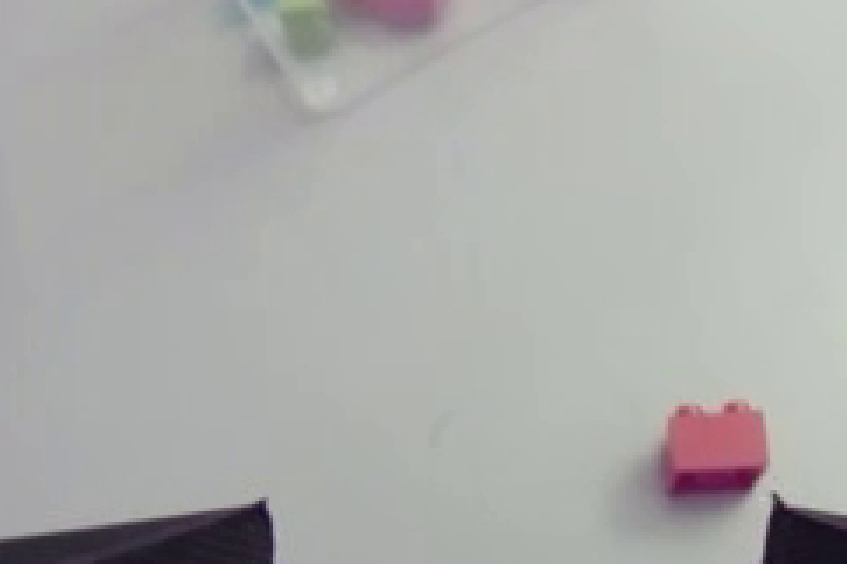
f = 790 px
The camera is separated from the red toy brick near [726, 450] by 24 centimeters.
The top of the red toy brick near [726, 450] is 3 centimeters above the table.
